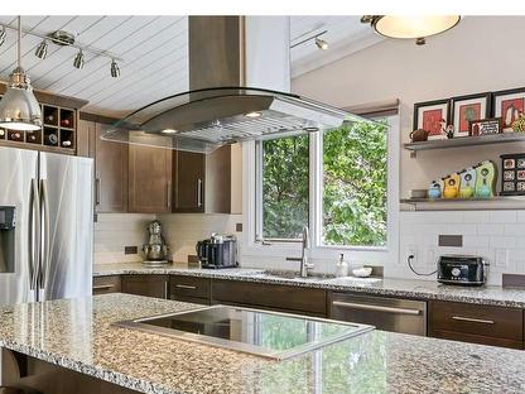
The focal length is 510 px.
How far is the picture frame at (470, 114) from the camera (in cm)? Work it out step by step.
Opposite edges: (467, 94), (467, 135)
Physical span ≈ 26.8 cm
Span in pixels = 135 − 94 = 41 px
Depth = focal length × physical span / span in pixels = 510 × 26.8 / 41 = 333.4 cm
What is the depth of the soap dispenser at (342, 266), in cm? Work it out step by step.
Opposite edges: (343, 253), (341, 277)
Physical span ≈ 18.4 cm
Span in pixels = √((343 − 341)² + (277 − 253)²) = 24 px
Depth = focal length × physical span / span in pixels = 510 × 18.4 / 24 = 391.0 cm
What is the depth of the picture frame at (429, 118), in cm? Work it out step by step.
Opposite edges: (431, 101), (431, 138)
Physical span ≈ 26.0 cm
Span in pixels = 138 − 101 = 37 px
Depth = focal length × physical span / span in pixels = 510 × 26.0 / 37 = 358.4 cm
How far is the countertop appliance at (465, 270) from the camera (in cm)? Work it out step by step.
Opposite edges: (436, 269), (487, 272)
Physical span ≈ 31.7 cm
Span in pixels = √((487 − 436)² + (272 − 269)²) = 51 px
Depth = focal length × physical span / span in pixels = 510 × 31.7 / 51 = 317.0 cm
